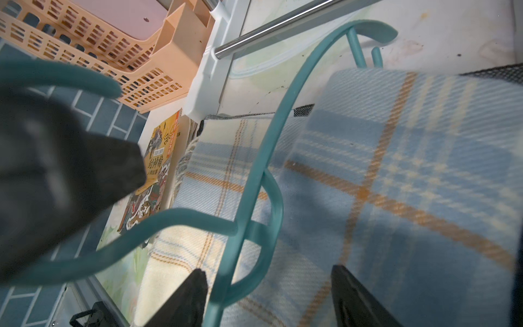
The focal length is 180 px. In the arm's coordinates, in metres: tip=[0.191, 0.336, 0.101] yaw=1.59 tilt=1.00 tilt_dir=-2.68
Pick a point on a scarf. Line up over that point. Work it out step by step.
Scarf: at (395, 170)
Spot straight below the gripper: (265, 274)
Offset right in the image ≈ 0.069 m
Offset up in the image ≈ 0.053 m
Image right, in the arm's axes = (cos(yaw), sin(yaw)) = (cos(1.59), sin(1.59)) = (-0.019, 1.000)
Image up, in the arm's axes = (-sin(yaw), cos(yaw)) = (-1.000, -0.019)
Move = offset right × image right + offset up × image up = 0.069 × (-0.019, 1.000) + 0.053 × (-1.000, -0.019) = (-0.054, 0.068) m
Goal = tip + move = (0.191, 0.336) + (-0.054, 0.068) = (0.137, 0.404) m
Length of the move = √((-0.054)² + 0.068²) = 0.087 m
Lined up before the move (within 0.02 m)? 0.087 ≥ 0.02, so no
